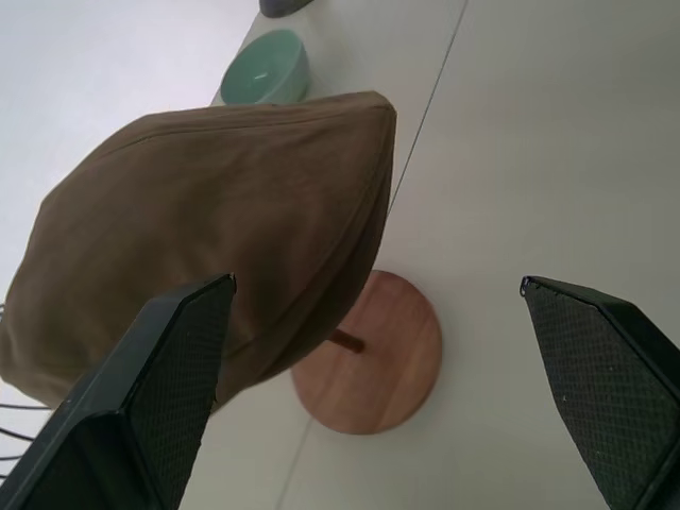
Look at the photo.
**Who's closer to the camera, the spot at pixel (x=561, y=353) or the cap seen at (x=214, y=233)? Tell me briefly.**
Going with the spot at pixel (x=561, y=353).

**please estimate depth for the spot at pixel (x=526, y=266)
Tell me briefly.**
The spot at pixel (x=526, y=266) sits about 322 mm away.

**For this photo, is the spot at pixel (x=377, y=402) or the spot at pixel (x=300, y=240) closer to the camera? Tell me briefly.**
The spot at pixel (x=300, y=240).

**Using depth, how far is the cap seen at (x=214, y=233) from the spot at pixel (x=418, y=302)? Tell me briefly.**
roughly 244 mm

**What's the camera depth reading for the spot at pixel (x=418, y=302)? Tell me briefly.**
The spot at pixel (x=418, y=302) sits about 348 mm away.

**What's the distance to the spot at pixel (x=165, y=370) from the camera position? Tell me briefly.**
It's 67 mm away.

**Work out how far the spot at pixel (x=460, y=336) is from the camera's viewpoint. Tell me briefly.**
I'd estimate 327 mm.

